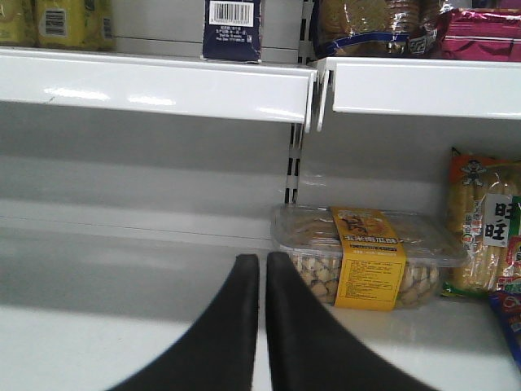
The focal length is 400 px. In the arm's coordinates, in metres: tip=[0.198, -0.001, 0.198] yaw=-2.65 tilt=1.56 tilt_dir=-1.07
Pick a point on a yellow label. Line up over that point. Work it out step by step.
Yellow label: at (373, 261)
Going straight down, the gripper lands at: (259, 282)
Gap right in the image ~ 0.146 m
Gap up in the image ~ 0.302 m
Image right, in the arm's axes = (cos(yaw), sin(yaw)) = (cos(-2.65), sin(-2.65)) = (-0.882, -0.472)
Image up, in the arm's axes = (-sin(yaw), cos(yaw)) = (0.472, -0.882)
Move = gap right * image right + gap up * image up = 0.146 * (-0.882, -0.472) + 0.302 * (0.472, -0.882) = (0.014, -0.335) m
Target = tip + move = (0.198, -0.001) + (0.014, -0.335) = (0.212, -0.336) m
Distance to move = sqrt(0.014**2 + (-0.335)**2) = 0.335 m
Lined up before the move (within 0.02 m)? 0.335 >= 0.02, so no
